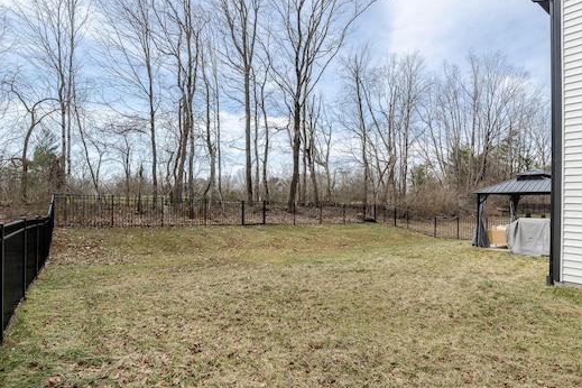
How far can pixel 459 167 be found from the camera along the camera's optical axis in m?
28.6

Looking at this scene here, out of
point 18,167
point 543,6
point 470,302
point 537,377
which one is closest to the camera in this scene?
point 537,377

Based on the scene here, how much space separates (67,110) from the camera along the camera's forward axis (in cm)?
1393

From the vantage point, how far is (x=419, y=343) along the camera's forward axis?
3.41 metres

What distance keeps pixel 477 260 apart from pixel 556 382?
5629 mm

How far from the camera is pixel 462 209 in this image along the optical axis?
23.7m

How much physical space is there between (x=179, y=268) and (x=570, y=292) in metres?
6.87

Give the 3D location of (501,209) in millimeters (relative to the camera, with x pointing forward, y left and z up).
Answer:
(22941, -14298, -1026)

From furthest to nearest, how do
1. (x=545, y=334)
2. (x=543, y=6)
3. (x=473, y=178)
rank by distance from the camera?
(x=473, y=178) → (x=543, y=6) → (x=545, y=334)

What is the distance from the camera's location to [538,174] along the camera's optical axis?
10101 millimetres

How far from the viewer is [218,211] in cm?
1460

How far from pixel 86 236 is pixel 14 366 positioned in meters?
7.95

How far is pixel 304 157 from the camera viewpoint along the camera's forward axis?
70.3 feet

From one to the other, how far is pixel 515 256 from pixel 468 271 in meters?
2.98

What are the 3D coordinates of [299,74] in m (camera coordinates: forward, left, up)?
(17.28, -0.47, 5.97)

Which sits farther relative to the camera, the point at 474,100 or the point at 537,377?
the point at 474,100

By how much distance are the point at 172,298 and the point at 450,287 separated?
4232 millimetres

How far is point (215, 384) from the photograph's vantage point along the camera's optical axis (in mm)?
2630

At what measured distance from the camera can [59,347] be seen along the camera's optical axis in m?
3.10

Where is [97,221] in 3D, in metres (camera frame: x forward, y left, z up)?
(11.47, 6.36, -0.90)

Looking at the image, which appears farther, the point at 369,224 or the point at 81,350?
the point at 369,224

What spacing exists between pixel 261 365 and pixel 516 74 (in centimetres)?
3231

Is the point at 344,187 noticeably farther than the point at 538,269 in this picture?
Yes
